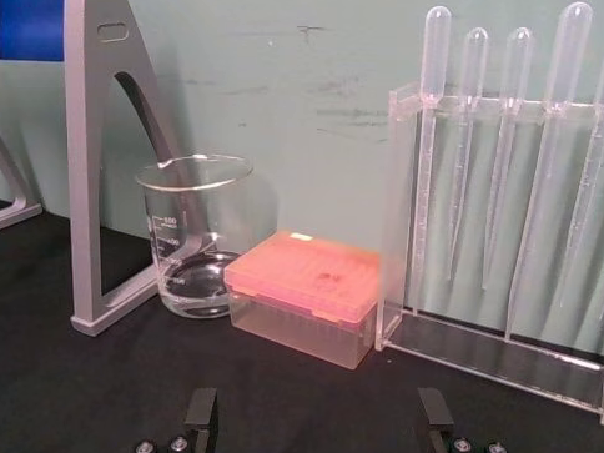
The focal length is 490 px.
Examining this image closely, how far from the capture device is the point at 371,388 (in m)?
0.328

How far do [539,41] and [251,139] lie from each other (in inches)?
9.20

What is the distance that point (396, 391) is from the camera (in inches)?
12.80

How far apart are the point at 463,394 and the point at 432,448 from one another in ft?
0.653

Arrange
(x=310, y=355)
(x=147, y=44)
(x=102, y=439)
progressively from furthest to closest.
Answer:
(x=147, y=44) > (x=310, y=355) > (x=102, y=439)

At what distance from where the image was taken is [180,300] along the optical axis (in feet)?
1.311

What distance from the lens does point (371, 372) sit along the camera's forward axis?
34.2cm

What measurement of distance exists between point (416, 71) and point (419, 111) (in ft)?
0.104

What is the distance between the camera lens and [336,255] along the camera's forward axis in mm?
396

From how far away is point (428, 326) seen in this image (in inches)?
15.24

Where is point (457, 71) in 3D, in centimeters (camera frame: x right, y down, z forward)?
(10.3, -10.2, 33.0)

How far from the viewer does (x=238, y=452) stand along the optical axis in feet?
0.921

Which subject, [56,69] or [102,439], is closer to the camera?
[102,439]

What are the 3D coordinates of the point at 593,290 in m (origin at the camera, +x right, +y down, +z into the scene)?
(0.199, 0.044, 0.335)

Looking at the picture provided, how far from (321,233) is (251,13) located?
0.619ft

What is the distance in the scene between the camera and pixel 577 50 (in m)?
0.268

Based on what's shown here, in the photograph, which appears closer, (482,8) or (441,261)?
(482,8)

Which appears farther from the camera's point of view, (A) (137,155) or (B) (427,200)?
(A) (137,155)

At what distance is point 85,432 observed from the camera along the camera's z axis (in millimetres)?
297

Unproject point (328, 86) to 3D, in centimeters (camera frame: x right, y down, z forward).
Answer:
(2.0, -10.7, 38.1)

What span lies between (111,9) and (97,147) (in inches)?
3.88

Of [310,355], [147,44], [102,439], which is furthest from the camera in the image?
[147,44]

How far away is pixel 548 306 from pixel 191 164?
30.7 centimetres
